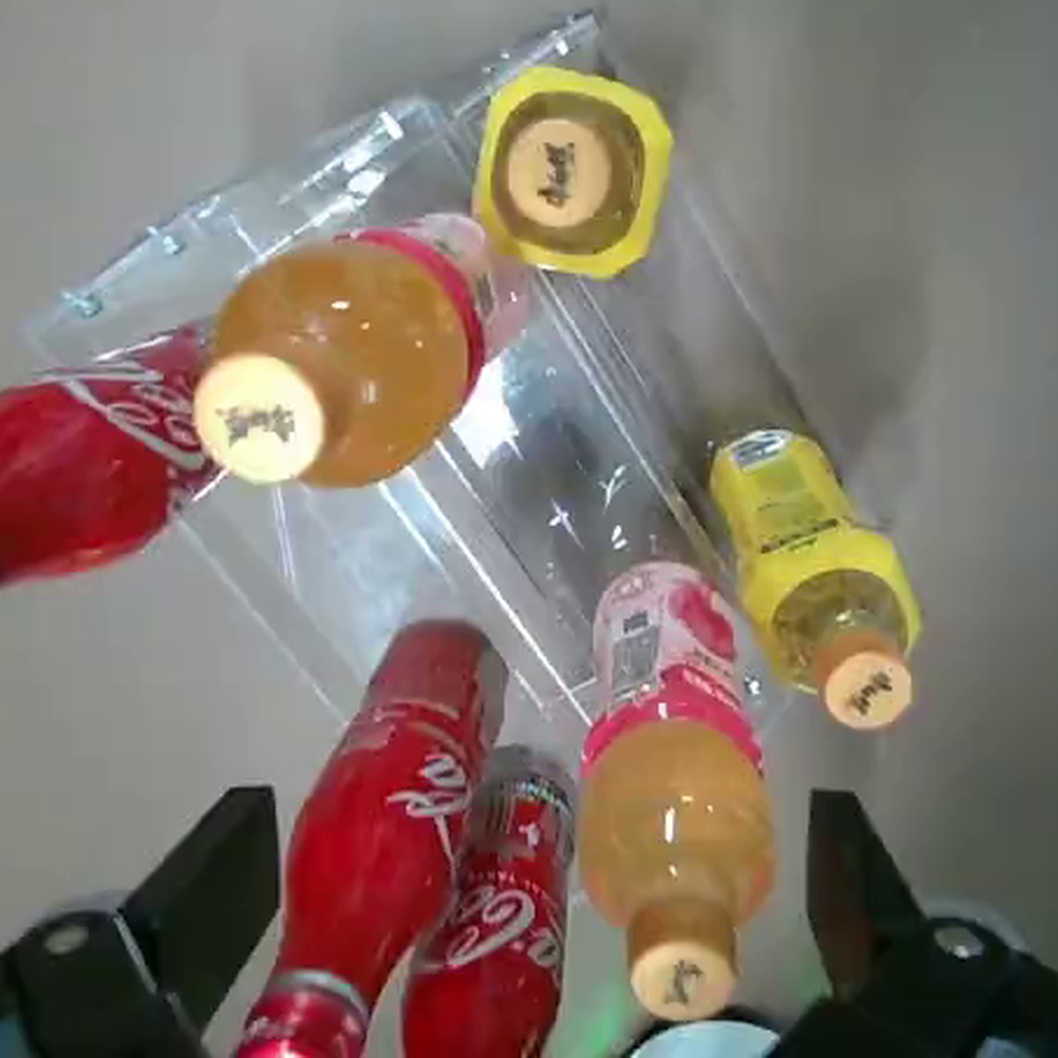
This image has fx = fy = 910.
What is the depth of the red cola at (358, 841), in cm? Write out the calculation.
Actual span: about 4.8 cm
Edge pixels: (295, 825), (456, 867)
Apparent span = sqrt((456 - 295)^2 + (867 - 825)^2) = 166 px
Distance from the camera = focal length * actual span / apparent span = 910 * 4.8 / 166 = 26.3 cm
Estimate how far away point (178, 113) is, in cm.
44.7
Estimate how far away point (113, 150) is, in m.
0.454
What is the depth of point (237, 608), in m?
0.544
